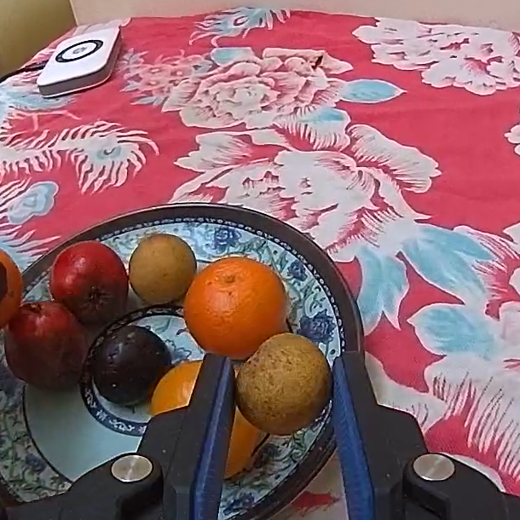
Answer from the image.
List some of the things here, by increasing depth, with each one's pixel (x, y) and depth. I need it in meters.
1. dark purple fruit: [126, 367], 0.160 m
2. red apple: [45, 345], 0.164 m
3. red apple: [89, 279], 0.180 m
4. white electronic device: [86, 58], 0.377 m

